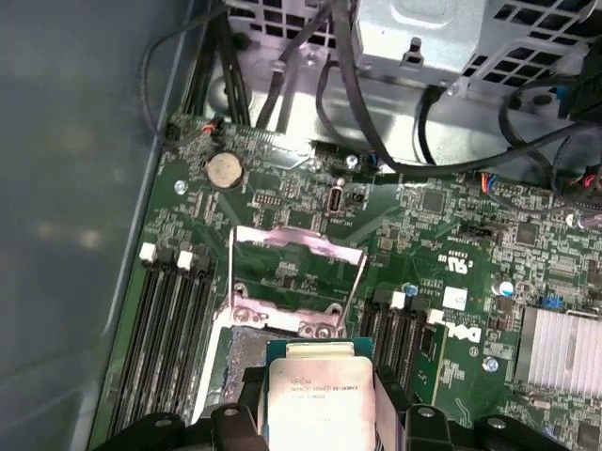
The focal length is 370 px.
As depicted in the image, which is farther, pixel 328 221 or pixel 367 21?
pixel 328 221

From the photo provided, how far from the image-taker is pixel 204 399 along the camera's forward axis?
0.204 metres

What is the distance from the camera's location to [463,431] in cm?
10.6

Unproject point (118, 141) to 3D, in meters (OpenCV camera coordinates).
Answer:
(-0.086, -0.042, 0.176)

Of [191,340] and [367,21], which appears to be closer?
[367,21]

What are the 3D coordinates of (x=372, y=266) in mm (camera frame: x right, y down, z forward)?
(42, 21, 215)

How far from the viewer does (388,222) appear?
218 millimetres

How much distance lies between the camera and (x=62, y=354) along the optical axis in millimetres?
165

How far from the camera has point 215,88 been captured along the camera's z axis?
240 millimetres

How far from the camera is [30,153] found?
12.3cm

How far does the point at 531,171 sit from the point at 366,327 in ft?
0.477

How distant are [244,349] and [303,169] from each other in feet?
0.352

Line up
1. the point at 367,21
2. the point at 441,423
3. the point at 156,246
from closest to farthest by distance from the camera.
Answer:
the point at 441,423
the point at 367,21
the point at 156,246

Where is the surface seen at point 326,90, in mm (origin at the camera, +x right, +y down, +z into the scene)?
(18, -89, 239)

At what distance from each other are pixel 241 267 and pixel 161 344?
6.1cm

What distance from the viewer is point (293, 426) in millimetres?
146

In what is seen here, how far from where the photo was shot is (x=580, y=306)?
0.215m

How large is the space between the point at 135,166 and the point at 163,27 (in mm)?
74

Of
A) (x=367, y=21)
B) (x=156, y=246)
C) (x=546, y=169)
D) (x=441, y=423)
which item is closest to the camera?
(x=441, y=423)

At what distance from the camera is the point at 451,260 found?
0.708 feet

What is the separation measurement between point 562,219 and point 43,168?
263mm

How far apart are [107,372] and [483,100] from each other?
28.1cm

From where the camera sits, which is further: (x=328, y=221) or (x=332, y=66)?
(x=332, y=66)
